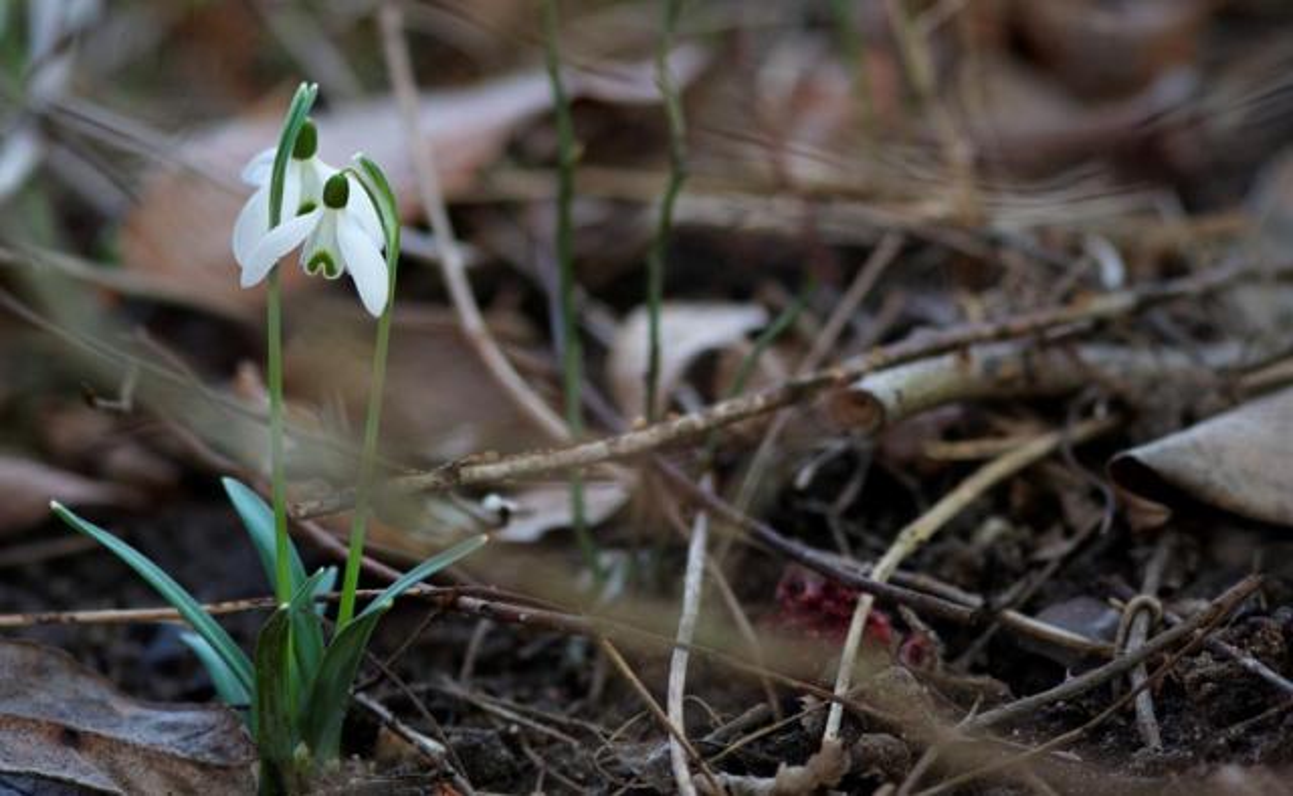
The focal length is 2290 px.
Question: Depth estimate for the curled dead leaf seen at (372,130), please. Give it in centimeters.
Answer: 63.4

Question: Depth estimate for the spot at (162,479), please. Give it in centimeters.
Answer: 53.5

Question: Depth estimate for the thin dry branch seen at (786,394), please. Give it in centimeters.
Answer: 44.8

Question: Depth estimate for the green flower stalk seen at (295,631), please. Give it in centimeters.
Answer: 39.0

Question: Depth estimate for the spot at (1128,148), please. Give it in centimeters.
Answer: 66.9

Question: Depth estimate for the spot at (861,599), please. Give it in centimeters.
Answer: 42.4

